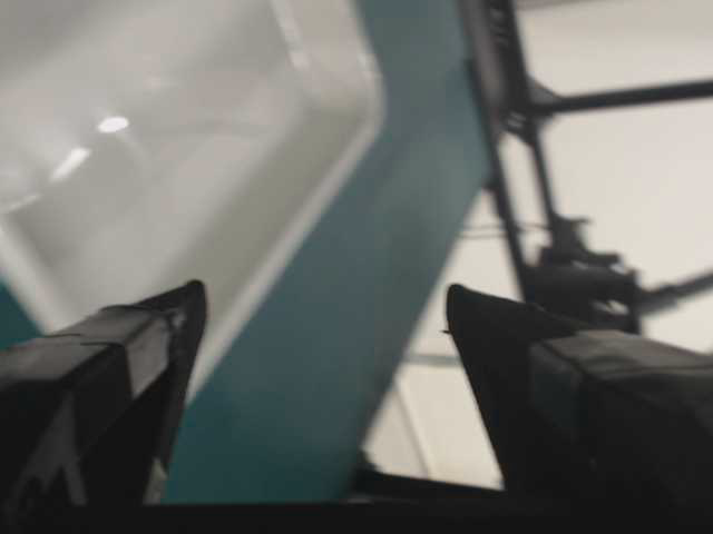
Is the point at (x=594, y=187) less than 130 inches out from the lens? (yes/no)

Yes

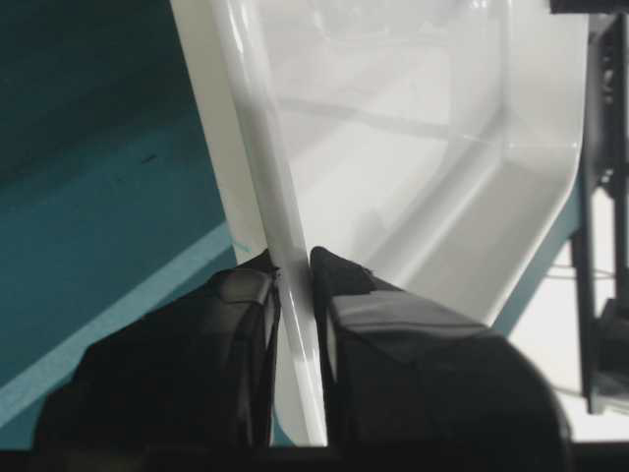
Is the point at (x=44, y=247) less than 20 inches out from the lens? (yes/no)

Yes

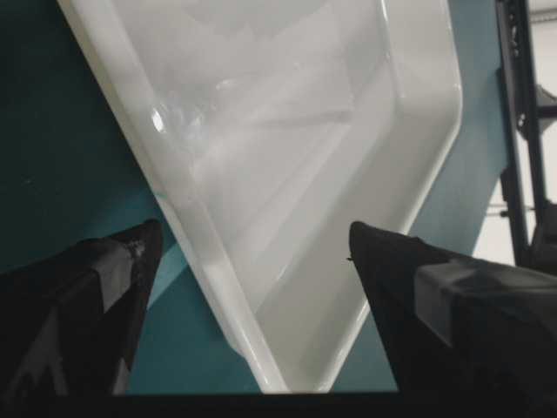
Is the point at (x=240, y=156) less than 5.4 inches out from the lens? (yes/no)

No

